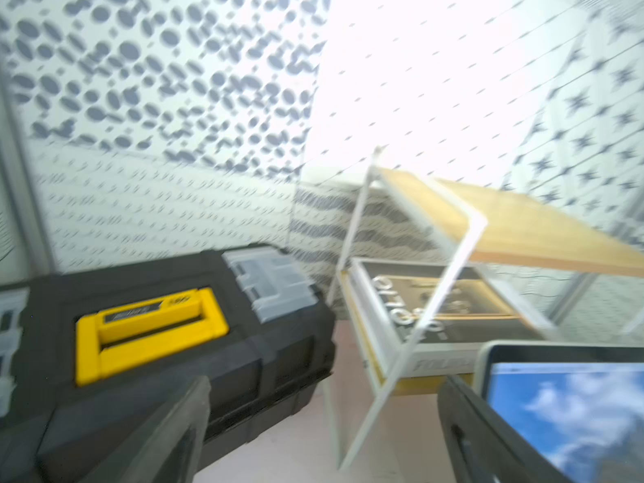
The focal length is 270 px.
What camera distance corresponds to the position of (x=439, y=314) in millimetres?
360

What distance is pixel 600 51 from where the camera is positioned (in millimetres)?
448

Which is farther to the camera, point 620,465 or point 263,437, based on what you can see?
point 263,437

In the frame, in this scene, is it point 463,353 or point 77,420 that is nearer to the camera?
point 77,420

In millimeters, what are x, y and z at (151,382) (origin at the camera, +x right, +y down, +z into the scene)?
(-147, 113, 240)

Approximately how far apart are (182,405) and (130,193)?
45.6 cm

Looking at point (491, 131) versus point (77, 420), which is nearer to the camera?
point (77, 420)

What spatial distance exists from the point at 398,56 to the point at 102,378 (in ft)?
1.649

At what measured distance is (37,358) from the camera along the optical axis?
0.762 ft

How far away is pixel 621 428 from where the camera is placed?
204mm

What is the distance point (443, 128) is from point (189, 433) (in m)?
0.516

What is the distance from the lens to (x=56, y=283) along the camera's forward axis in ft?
0.978

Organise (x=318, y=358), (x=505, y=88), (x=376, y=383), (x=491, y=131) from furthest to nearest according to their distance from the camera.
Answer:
(x=491, y=131), (x=505, y=88), (x=318, y=358), (x=376, y=383)

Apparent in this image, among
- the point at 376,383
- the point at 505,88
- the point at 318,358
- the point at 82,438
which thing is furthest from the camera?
the point at 505,88

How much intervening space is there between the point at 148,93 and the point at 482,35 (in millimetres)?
495

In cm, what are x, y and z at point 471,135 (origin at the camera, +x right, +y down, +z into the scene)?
(26.8, -17.7, 48.3)

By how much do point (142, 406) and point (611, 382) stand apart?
0.360m

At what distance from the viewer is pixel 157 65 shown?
14.32 inches

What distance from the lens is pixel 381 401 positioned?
11.66 inches

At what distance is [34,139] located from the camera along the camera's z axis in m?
0.379

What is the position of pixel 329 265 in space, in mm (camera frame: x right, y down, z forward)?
(16, 47, 569)

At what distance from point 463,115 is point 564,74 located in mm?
182

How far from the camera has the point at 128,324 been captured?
28.0 cm
